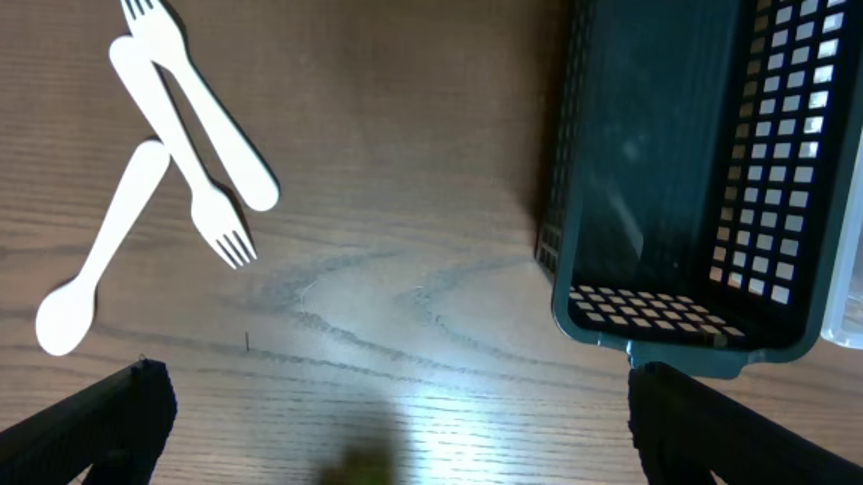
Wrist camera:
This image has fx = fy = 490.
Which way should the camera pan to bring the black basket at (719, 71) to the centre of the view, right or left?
right
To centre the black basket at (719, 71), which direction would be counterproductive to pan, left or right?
left
